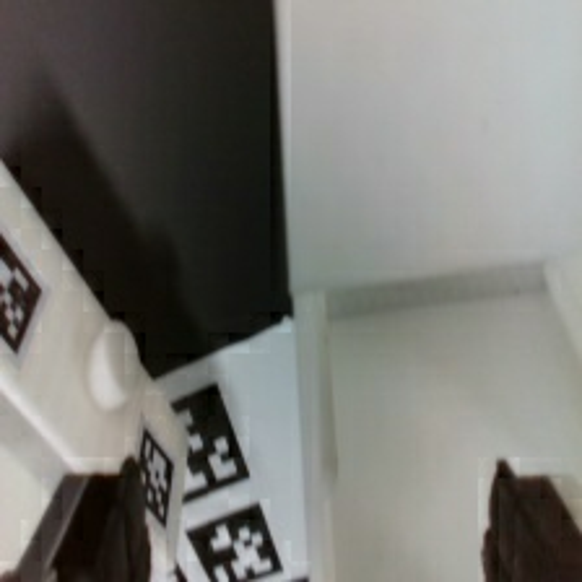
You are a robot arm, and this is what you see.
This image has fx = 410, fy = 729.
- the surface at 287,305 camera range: 7.4 inches
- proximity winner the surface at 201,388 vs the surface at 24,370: the surface at 24,370
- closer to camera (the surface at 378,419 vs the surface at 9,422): the surface at 378,419
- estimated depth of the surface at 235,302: 7.4 inches
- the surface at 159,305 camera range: 7.3 inches
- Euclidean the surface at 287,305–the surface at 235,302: 0.9 inches
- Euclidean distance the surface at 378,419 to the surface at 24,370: 5.1 inches
